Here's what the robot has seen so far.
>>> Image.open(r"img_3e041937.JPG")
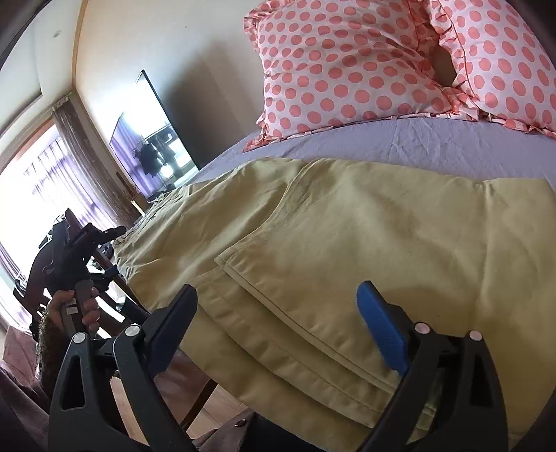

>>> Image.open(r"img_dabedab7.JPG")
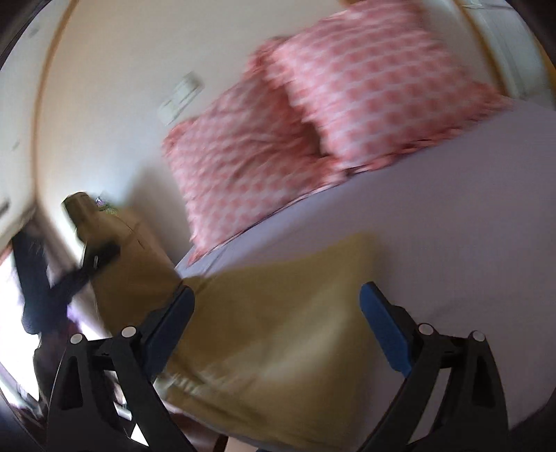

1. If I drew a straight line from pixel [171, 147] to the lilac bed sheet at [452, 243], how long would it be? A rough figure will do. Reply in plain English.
Looks like 33 inches.
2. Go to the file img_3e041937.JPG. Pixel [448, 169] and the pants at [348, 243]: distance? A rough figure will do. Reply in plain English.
Close to 6 inches.
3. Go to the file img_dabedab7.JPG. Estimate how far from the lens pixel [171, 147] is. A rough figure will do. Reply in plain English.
Roughly 27 inches from the viewpoint.
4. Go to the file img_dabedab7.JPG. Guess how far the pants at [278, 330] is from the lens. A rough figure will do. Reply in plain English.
Its depth is about 8 inches.
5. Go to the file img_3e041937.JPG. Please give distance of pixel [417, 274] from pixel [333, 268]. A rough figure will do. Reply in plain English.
Best guess: 2 inches.
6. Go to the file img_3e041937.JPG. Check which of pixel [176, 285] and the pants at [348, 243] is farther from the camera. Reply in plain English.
Pixel [176, 285], by depth.
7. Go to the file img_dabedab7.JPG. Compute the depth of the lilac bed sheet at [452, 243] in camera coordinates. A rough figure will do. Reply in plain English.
Around 6 inches.
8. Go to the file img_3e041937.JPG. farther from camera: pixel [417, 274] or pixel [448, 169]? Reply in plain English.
Pixel [448, 169] sits farther back.
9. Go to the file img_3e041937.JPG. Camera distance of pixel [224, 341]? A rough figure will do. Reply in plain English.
Pixel [224, 341] sits about 5 inches away.
